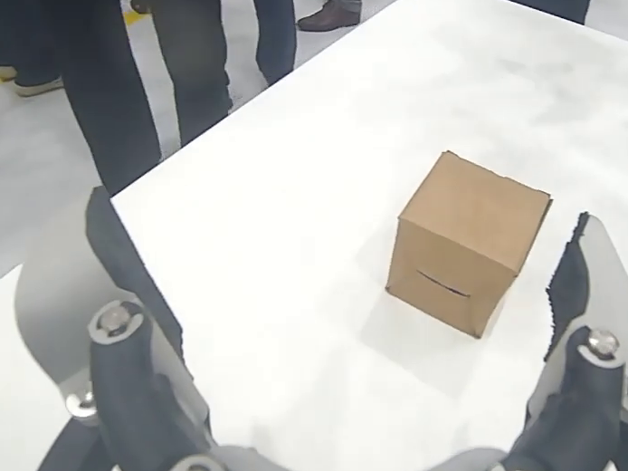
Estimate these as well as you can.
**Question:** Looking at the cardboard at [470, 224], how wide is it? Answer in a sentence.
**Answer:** It measures about 7.7 cm.

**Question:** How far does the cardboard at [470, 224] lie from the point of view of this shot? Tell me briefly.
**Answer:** 27.0 cm.

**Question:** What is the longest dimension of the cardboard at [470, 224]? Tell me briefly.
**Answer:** around 10.9 cm

